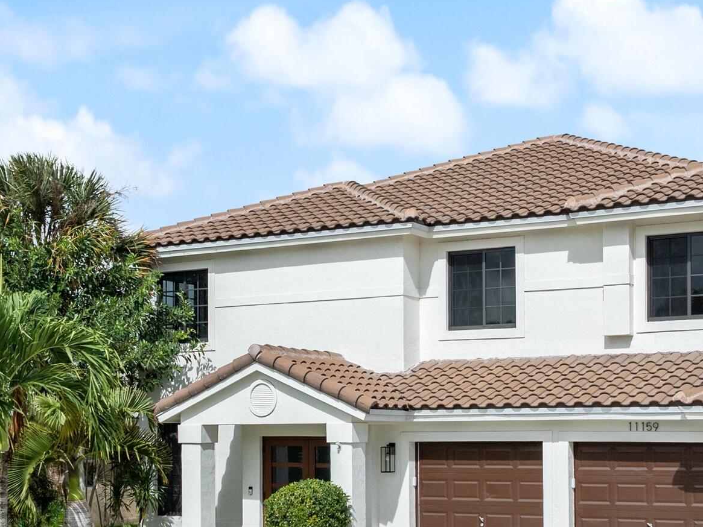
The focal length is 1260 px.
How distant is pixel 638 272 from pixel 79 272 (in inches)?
416

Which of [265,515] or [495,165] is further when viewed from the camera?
[495,165]

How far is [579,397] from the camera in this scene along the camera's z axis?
20245 mm

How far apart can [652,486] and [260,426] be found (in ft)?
24.0

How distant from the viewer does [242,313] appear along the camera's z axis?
2528 cm

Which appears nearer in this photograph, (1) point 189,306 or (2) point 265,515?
(2) point 265,515

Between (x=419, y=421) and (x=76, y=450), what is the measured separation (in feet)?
22.8

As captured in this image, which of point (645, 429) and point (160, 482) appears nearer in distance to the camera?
point (645, 429)

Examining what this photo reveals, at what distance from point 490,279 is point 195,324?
6.37 m

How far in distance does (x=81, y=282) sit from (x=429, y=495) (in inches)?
314

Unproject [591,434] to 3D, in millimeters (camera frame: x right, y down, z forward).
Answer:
(3917, 2797, 20498)

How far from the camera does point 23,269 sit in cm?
2418

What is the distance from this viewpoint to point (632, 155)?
24712 mm

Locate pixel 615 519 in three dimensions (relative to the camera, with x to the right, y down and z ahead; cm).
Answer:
(431, 419, 2048)

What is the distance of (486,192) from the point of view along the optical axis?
79.8 ft

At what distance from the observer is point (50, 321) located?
1538 centimetres

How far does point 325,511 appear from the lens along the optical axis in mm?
20350

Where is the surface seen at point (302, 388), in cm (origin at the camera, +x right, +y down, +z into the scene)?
(-85, 215, 2150)

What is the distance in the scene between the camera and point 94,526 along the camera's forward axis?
24890 millimetres

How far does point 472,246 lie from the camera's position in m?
23.5

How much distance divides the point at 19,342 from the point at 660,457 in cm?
1050
